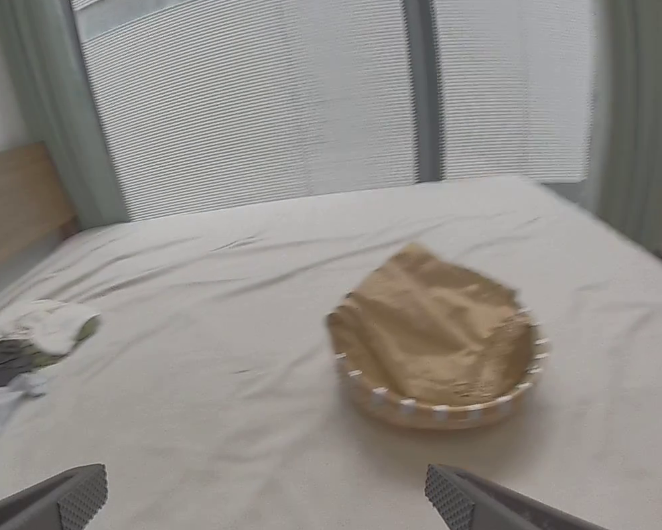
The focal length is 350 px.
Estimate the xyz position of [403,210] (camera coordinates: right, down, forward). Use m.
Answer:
(0.221, -0.168, 1.067)

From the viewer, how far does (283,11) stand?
46.97 inches

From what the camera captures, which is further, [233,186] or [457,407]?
[233,186]

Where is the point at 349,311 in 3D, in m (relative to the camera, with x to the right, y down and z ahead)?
(0.024, 0.058, 0.441)

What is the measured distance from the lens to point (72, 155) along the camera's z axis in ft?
4.003

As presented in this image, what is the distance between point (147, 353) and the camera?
0.543 m

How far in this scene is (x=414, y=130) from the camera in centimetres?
139.4

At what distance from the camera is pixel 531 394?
0.396 meters

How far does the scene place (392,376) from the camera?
37.9 centimetres

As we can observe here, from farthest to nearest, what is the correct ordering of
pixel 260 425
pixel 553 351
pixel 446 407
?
pixel 553 351
pixel 260 425
pixel 446 407

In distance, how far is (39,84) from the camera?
1.043 metres

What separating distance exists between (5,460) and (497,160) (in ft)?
5.624

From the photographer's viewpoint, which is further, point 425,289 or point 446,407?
point 425,289

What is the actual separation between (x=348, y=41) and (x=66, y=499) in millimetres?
1522

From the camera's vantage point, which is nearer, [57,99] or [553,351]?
[553,351]

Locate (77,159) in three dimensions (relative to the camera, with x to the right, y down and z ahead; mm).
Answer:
(-1078, -488, 1230)

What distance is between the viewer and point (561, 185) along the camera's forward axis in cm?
137.7

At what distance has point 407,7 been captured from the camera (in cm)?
115.3

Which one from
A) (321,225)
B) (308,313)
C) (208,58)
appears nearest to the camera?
(308,313)

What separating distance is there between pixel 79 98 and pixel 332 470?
160.5 centimetres

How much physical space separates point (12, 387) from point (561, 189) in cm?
190.9

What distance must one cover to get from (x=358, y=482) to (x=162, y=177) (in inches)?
59.48

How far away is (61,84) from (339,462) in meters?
1.634
